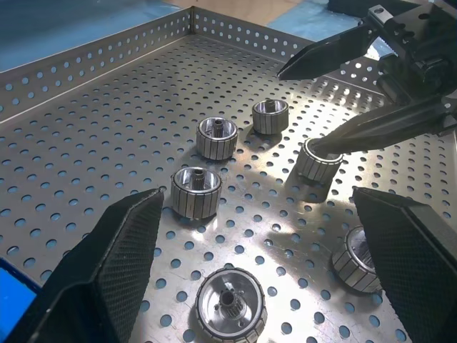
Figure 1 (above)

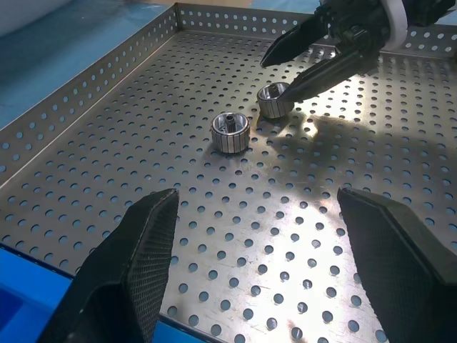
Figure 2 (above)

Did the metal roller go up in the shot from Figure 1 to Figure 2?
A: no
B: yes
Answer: B
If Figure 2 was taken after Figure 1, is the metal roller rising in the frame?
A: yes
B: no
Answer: A
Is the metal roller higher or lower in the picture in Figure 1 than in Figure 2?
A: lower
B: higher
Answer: A
